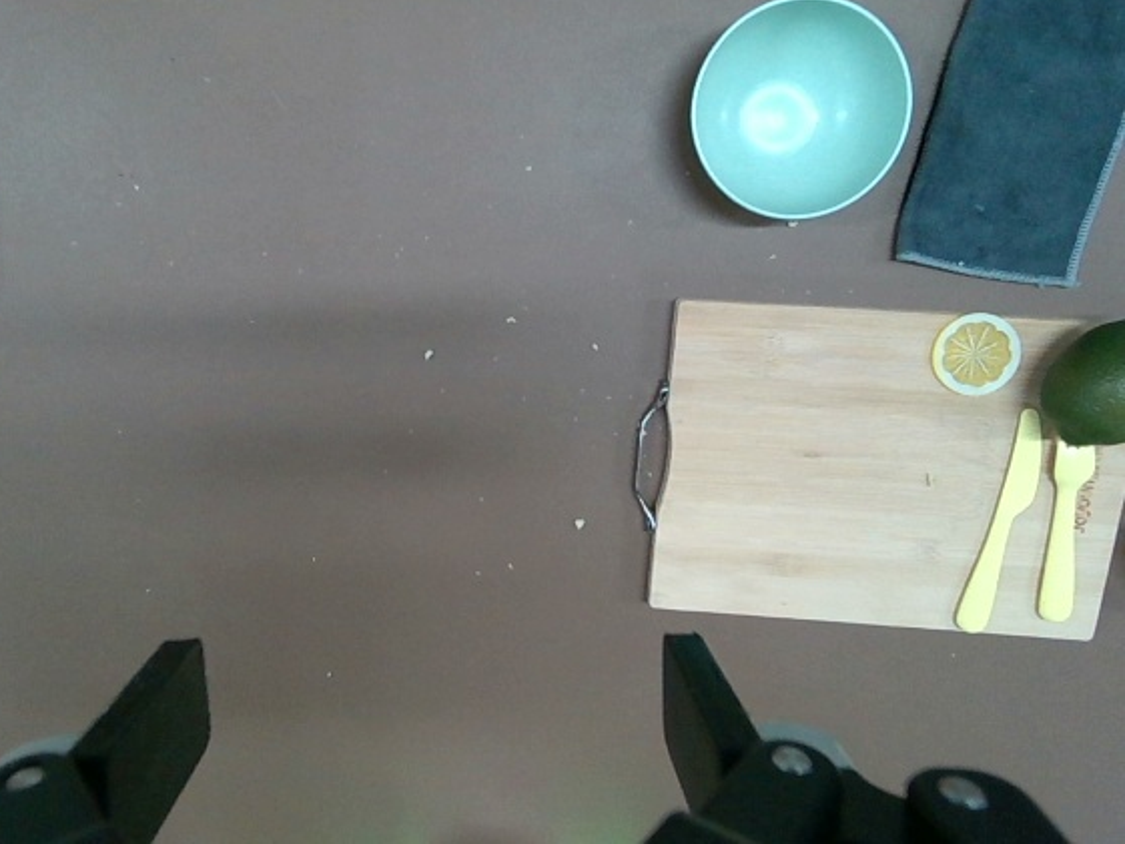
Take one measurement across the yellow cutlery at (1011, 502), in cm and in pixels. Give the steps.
Physical size ≈ 16.2 cm
Edge pixels: (970, 629), (1039, 420)
Size in pixels = √((1039 − 970)² + (629 − 420)²) = 220 px
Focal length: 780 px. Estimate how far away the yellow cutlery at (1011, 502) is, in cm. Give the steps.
Distance = focal length × physical size ÷ size in pixels = 780 × 16.2 ÷ 220 = 57.4 cm
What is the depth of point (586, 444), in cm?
57.5
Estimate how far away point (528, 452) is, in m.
0.579
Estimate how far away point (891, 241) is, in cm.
53.2
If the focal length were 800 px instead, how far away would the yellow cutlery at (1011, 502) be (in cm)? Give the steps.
Distance = focal length × physical size ÷ size in pixels = 800 × 16.2 ÷ 220 = 58.9 cm
